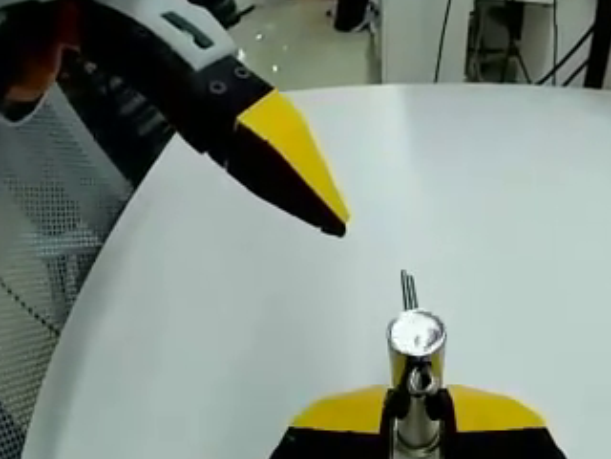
1. Please report how much more distance separates the camera from pixel 516,393 than from pixel 472,414. Measure in cm.
4.7 cm farther.
2. Please report how much more distance separates the camera from pixel 413,62 than from pixel 545,169. Measure in cm.
153.1 cm farther.
3. How far from the camera would you say pixel 136,257 is? Measure in cm.
Pixel 136,257 sits about 22.4 cm away.
4. Determine whether pixel 348,241 is positioned at a distance of less than 10 cm from the camera.
No.
5. What depth would a depth sensor at the camera report for pixel 182,299? Measure in cm.
19.6 cm, roughly.
6. In three-dimensional space, how far apart are pixel 348,241 and pixel 472,414? Measure in cm.
Close to 13.3 cm.
